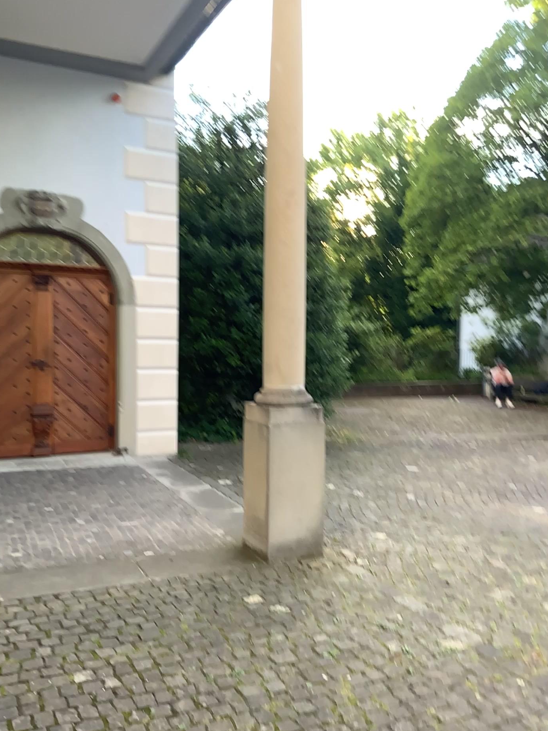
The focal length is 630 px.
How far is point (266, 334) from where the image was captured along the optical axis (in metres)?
4.11

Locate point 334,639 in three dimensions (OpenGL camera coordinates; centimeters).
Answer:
(27, -120, -280)

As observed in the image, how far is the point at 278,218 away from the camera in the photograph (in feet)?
13.3

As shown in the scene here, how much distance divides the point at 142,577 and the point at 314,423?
150 cm

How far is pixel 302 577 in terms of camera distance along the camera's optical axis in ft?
11.6

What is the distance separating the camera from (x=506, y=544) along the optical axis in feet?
13.2

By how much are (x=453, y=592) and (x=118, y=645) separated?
171cm

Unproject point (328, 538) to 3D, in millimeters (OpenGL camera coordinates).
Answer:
(360, -1136, -4170)

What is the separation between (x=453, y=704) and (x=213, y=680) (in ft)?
2.94

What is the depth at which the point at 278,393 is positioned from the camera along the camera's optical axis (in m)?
4.13

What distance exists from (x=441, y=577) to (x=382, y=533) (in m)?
0.78

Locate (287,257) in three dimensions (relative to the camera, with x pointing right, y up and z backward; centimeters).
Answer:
(9, 70, -409)

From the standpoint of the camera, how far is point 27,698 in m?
2.33

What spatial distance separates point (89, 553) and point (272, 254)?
2.15m

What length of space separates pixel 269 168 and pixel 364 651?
2.83 metres

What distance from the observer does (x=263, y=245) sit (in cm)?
406

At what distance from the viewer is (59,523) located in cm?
436

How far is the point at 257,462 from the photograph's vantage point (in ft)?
13.4
